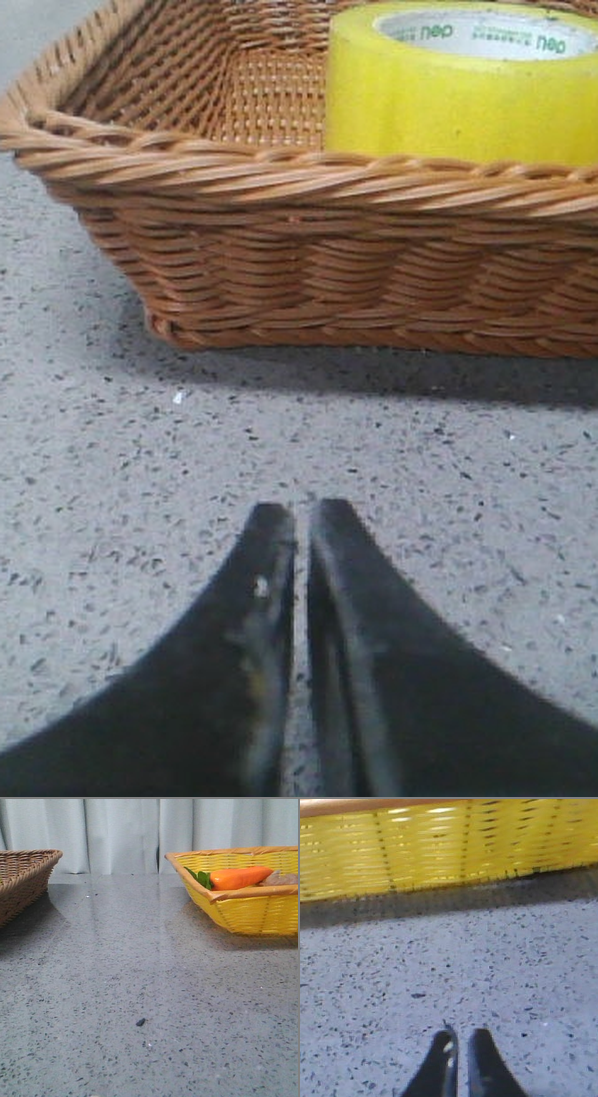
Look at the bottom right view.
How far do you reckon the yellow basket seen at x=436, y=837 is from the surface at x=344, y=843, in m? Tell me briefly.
From the yellow basket seen at x=436, y=837 to the surface at x=344, y=843 it is 0.043 metres.
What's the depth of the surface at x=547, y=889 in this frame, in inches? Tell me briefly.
The distance between the lens and the surface at x=547, y=889 is 9.9 inches.
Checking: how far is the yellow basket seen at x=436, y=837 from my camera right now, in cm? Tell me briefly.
The yellow basket seen at x=436, y=837 sits 20.9 centimetres from the camera.
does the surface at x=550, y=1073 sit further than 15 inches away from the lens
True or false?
False.
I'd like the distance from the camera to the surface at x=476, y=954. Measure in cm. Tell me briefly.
Looking through the camera, the surface at x=476, y=954 is about 21.1 centimetres away.
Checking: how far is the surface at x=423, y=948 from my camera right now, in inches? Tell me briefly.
Relative to the camera, the surface at x=423, y=948 sits at a depth of 8.6 inches.
